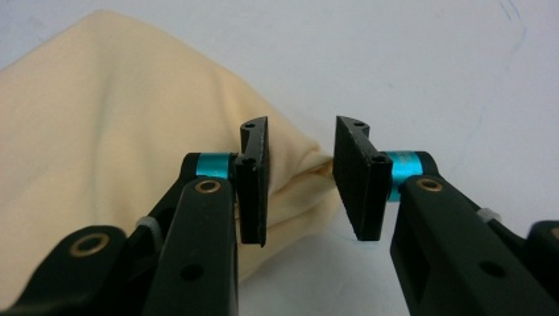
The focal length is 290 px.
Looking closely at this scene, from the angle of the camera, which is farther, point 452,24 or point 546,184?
point 452,24

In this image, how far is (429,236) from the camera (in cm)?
6.1

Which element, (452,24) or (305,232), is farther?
(452,24)

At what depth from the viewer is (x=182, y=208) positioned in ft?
0.217

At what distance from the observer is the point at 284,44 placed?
6.65 inches

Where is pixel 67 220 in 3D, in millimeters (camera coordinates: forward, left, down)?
(131, 97, 29)

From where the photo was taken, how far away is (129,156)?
13.4cm

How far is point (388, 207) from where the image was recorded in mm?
111

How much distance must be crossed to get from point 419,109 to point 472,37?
59mm

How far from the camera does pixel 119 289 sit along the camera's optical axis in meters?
0.054

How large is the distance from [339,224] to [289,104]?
0.066m

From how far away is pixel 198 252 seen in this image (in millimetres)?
54

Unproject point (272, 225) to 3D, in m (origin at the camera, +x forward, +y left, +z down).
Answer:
(0.110, 0.003, 0.026)

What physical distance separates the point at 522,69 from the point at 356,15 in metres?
0.092

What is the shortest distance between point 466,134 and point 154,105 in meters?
0.154

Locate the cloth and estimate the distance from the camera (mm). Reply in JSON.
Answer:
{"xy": [112, 132], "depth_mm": 145}

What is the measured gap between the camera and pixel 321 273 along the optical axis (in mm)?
114

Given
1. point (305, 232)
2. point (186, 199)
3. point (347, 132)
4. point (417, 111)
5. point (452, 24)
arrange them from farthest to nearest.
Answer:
point (452, 24) → point (417, 111) → point (305, 232) → point (347, 132) → point (186, 199)
